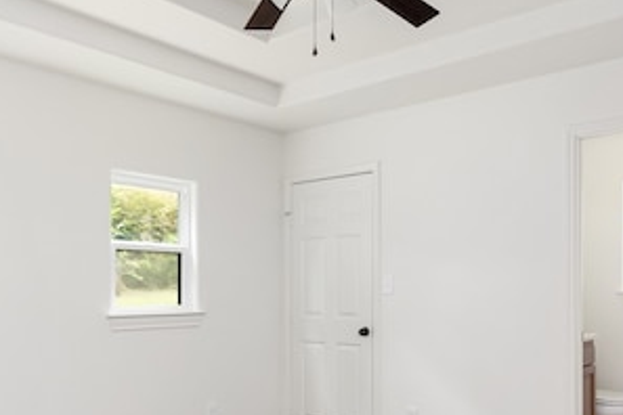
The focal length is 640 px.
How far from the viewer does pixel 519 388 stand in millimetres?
3627

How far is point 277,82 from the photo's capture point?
4.60 m

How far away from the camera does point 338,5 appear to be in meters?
2.98

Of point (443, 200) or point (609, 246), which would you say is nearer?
point (443, 200)

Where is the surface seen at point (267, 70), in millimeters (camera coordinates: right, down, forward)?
(-250, -860, 4331)

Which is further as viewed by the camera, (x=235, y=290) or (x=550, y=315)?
(x=235, y=290)

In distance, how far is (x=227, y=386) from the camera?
470cm

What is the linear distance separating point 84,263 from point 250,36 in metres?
1.67

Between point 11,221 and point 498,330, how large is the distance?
284 cm

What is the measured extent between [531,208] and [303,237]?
1967 mm

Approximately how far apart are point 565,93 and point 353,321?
2.17 meters

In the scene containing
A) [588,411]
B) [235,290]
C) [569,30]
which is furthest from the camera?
[235,290]

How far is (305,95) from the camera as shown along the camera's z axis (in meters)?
4.48

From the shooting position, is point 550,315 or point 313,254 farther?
point 313,254

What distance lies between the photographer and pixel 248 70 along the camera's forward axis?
4350 millimetres

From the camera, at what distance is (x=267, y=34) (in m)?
3.84

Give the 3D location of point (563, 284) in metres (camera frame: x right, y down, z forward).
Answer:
(1.46, 0.44, 3.49)

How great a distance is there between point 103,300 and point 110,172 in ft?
2.61

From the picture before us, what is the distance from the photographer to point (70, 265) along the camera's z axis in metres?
4.03

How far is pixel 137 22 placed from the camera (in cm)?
367

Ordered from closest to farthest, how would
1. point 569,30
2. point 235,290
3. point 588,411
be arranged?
point 569,30 → point 588,411 → point 235,290

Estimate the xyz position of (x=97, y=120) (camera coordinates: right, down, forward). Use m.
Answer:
(-1.27, -0.50, 4.25)

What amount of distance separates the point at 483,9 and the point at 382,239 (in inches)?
69.6
